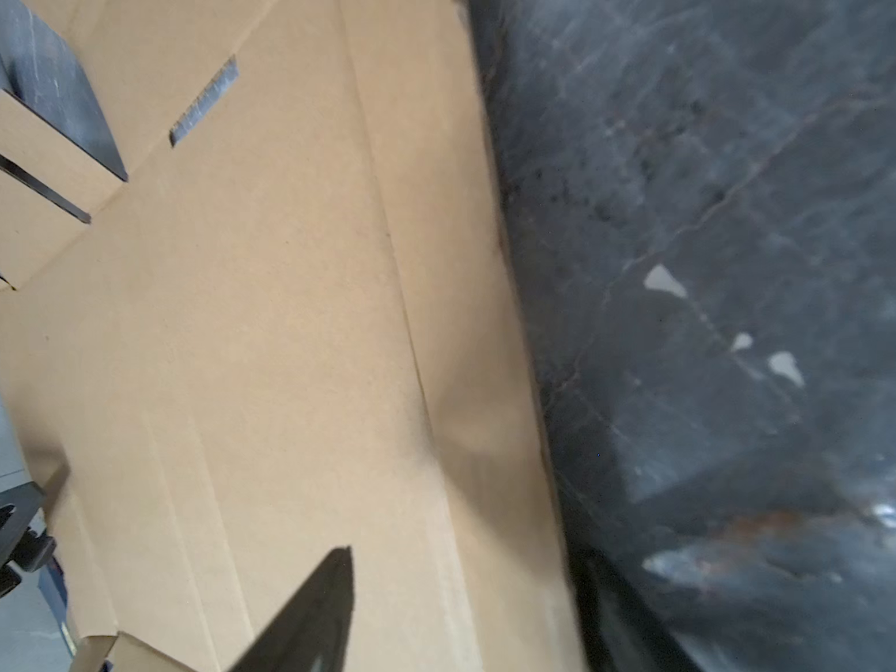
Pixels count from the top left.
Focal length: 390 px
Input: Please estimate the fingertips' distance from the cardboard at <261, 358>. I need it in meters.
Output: I estimate 0.10 meters.
